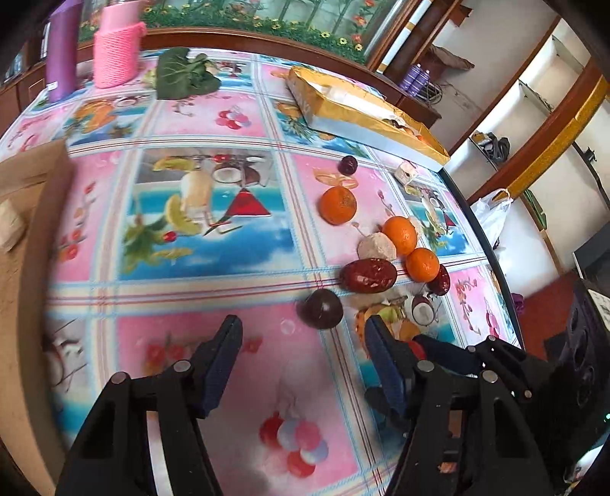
Is the surface at (286,293) more distant from the camera than 8 cm? Return JSON. -> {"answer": true}
How far away from the viewer does the surface at (413,197) sit? Give it in cm. Return JSON. -> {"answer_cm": 28.8}
Of the surface at (392,67) and the surface at (176,384), which sits deeper in the scene? Return JSON. -> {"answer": "surface at (392,67)"}
Depth to the surface at (448,231), please. Give it in cm. Return JSON. -> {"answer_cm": 28.6}
Give the depth of the surface at (325,181) relative to the camera. Give it in cm. Return JSON. -> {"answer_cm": 22.4}
How far is the surface at (176,384) to the surface at (325,181)? Give it in cm. Return JSON. -> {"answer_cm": 21.0}
So how far is the surface at (410,145) from the surface at (448,231)? Give it in cm. Return JSON. -> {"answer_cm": 14.5}
Compute the depth of the surface at (410,145) in camera coordinates. Give it in cm. Return JSON. -> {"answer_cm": 31.0}
